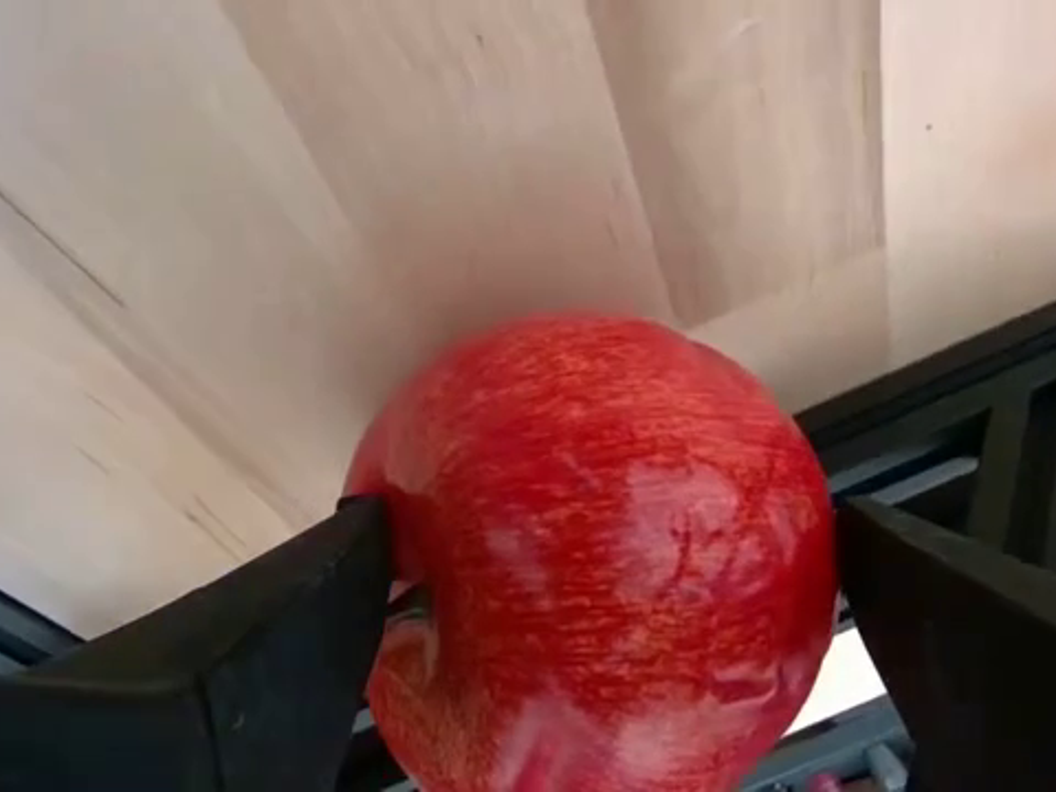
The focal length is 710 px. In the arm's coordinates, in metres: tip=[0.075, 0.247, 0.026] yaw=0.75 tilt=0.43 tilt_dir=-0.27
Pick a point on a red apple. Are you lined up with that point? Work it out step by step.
Red apple: pixel (597, 548)
Spot straight below the gripper: (627, 522)
Offset right in the image ≈ -0.010 m
Offset up in the image ≈ 0.016 m, ignoring height (the point only appears below the landing spot because of the viewpoint)
Image right, in the arm's axes = (cos(yaw), sin(yaw)) = (cos(0.75), sin(0.75)) = (0.732, 0.682)
Image up, in the arm's axes = (-sin(yaw), cos(yaw)) = (-0.682, 0.732)
Move = offset right × image right + offset up × image up = -0.010 × (0.732, 0.682) + 0.016 × (-0.682, 0.732) = (-0.018, 0.005) m
Goal = tip + move = (0.075, 0.247) + (-0.018, 0.005) = (0.057, 0.252) m
Length of the move = √((-0.018)² + 0.005²) = 0.019 m
Lined up (within 0.02 m)? 0.019 < 0.02, so yes
